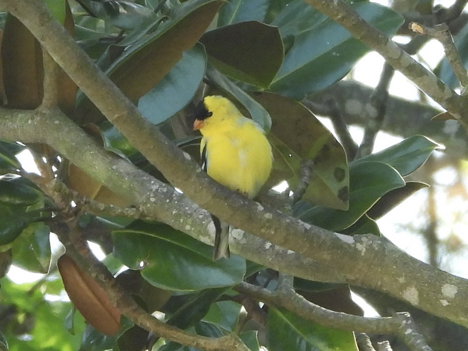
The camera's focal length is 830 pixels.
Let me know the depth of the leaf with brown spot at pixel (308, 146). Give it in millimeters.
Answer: about 592 mm
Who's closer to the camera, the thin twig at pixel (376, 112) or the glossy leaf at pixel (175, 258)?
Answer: the glossy leaf
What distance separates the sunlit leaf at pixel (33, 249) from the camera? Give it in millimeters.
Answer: about 648 mm
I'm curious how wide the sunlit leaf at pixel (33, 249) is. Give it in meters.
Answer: about 0.038 m
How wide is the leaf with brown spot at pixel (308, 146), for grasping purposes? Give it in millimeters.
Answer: about 50 mm
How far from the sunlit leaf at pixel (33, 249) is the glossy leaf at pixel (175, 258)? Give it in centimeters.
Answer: about 14.3 cm
